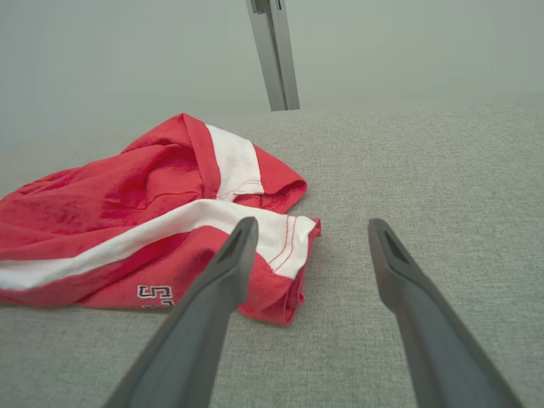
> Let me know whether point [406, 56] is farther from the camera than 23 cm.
yes
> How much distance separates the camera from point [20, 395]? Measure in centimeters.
16.6
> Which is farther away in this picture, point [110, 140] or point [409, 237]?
point [110, 140]
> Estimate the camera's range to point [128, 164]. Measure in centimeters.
24.3
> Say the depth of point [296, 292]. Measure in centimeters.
14.7
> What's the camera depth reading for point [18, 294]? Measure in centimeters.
18.5
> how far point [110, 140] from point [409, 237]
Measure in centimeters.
43.0
